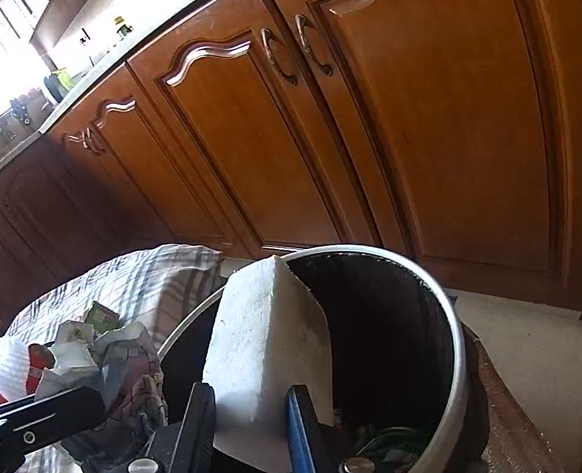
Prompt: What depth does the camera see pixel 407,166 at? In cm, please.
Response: Roughly 64.0 cm from the viewpoint.

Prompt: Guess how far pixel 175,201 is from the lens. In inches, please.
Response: It's 46.1 in away.

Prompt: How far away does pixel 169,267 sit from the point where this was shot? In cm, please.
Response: About 40.3 cm from the camera.

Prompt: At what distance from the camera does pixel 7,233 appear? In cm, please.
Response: Close to 131.2 cm.

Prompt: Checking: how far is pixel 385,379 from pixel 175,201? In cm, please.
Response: Close to 101.5 cm.

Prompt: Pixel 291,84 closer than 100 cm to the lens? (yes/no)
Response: Yes

